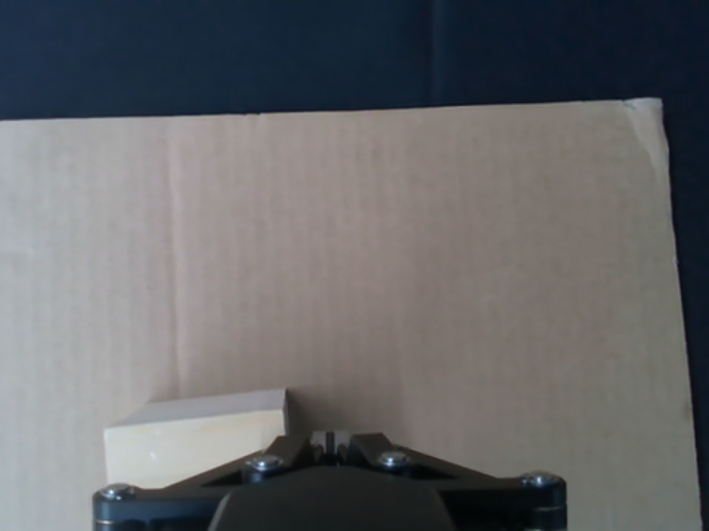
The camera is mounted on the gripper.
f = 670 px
depth to the spot at pixel (46, 416)	279 millimetres
viewer distance to the spot at pixel (90, 444)	280 millimetres
block position in the image	(198, 432)
